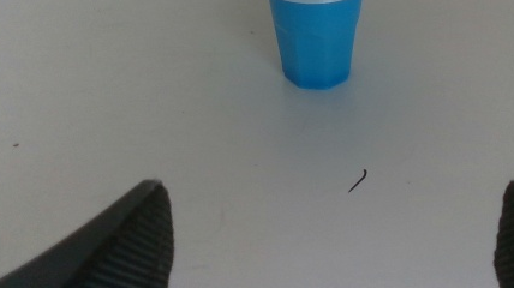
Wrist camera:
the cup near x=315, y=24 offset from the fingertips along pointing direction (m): 0.228
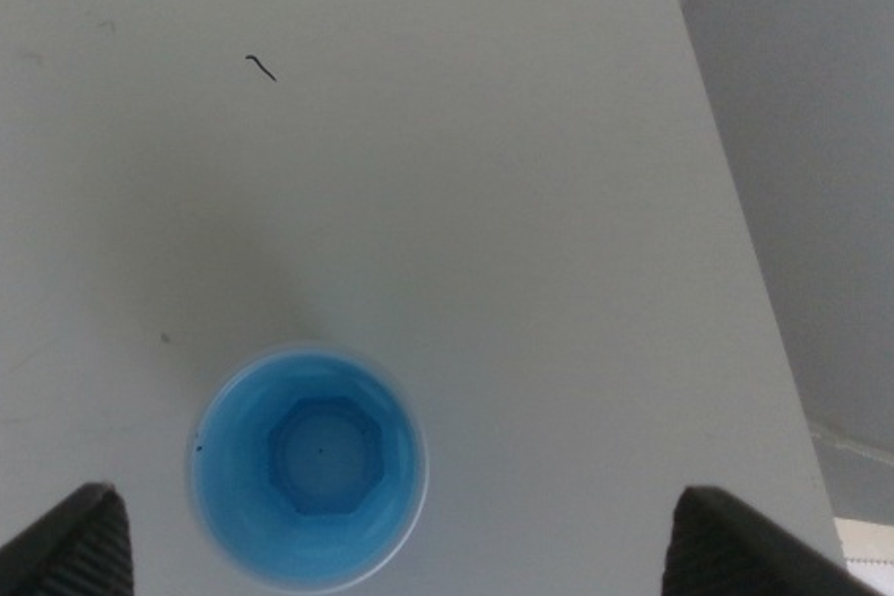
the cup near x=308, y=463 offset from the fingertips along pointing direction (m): 0.199
